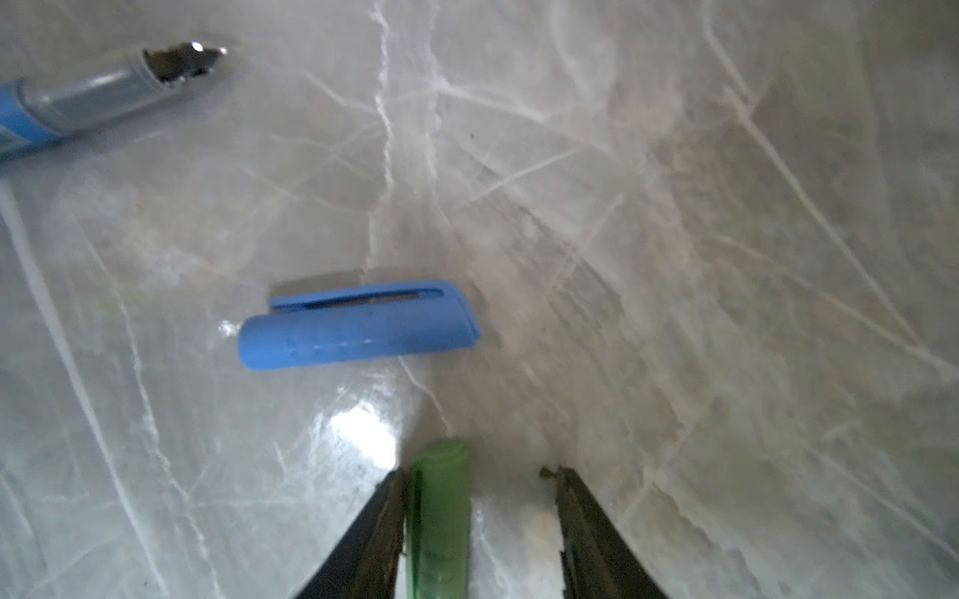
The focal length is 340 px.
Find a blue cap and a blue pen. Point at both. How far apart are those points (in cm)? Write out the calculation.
Blue cap: at (357, 323), depth ≈ 8.2 cm
Blue pen: at (104, 99), depth ≈ 8.1 cm
Gap across the image ≈ 7.9 cm
Depth gap = 8.2 - 8.1 = 0.1 cm
Distance = √(gap across the image² + depth gap²) = √(7.9² + 0.1²) = 7.9 cm
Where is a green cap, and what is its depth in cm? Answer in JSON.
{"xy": [441, 498], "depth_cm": 9.2}
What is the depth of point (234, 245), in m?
0.090
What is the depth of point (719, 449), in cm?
9.5
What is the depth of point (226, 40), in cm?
8.3
